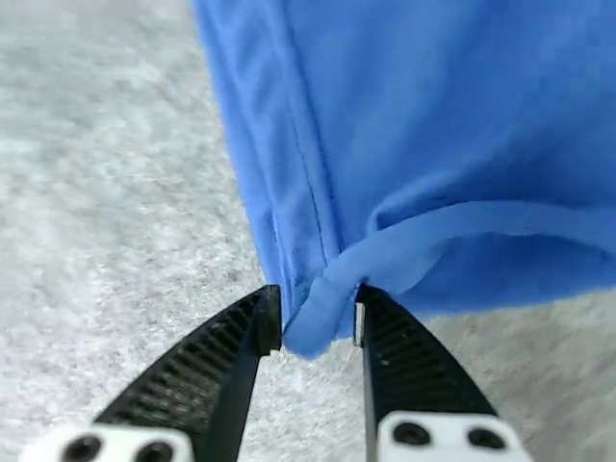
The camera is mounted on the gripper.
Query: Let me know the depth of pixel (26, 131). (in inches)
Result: Looks like 4.9 inches.
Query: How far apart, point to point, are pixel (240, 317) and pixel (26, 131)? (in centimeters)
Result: Somewhere around 8.1 centimeters.
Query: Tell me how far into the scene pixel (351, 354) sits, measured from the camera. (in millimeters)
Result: The depth is 164 millimeters.
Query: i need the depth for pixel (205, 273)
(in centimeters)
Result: 14.7 centimeters from the camera.
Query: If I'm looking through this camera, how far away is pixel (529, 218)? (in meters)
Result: I'd say 0.130 meters.
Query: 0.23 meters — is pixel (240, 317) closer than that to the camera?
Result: Yes
